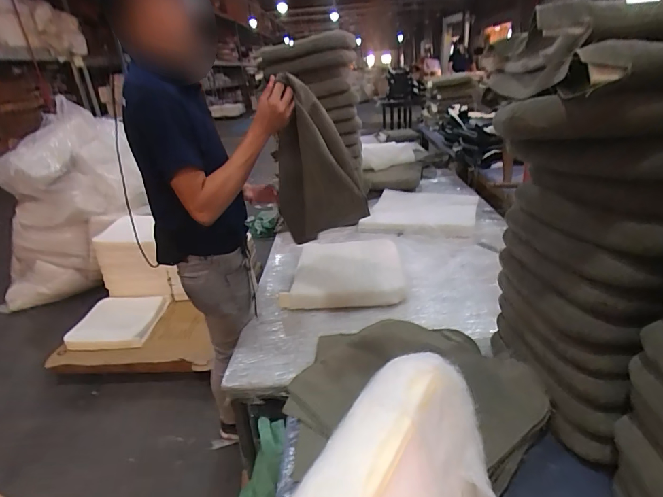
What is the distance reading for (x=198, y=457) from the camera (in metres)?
1.587

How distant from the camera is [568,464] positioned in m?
0.773

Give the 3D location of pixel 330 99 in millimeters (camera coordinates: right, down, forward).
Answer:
(-4, -687, 1793)

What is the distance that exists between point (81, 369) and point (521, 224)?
223.7cm

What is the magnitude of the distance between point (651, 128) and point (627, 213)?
0.139 meters

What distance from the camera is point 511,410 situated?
0.843 meters

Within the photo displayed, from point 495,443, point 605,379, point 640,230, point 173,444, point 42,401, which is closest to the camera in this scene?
point 640,230

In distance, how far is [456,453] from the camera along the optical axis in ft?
1.385

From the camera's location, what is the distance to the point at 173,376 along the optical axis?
200.1 cm

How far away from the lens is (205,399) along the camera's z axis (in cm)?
183.5

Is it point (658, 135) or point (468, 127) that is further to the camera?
point (468, 127)

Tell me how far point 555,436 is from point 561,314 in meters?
0.263

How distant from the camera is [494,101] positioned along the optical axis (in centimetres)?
87.4

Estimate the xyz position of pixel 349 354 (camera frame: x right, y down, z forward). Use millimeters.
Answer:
(49, 299, 1089)

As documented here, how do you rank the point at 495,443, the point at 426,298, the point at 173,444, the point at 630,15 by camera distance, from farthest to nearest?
the point at 173,444
the point at 426,298
the point at 495,443
the point at 630,15

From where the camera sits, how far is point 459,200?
6.960 ft

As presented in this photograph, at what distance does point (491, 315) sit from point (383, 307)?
0.350 metres

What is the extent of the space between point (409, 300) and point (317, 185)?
0.557 meters

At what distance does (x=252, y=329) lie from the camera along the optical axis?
1.314 m

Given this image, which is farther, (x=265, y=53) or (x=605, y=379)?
(x=265, y=53)

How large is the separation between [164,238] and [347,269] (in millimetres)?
694

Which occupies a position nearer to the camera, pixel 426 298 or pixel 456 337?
pixel 456 337

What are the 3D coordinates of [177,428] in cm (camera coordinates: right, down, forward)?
(-68.5, 80.3, 170.9)
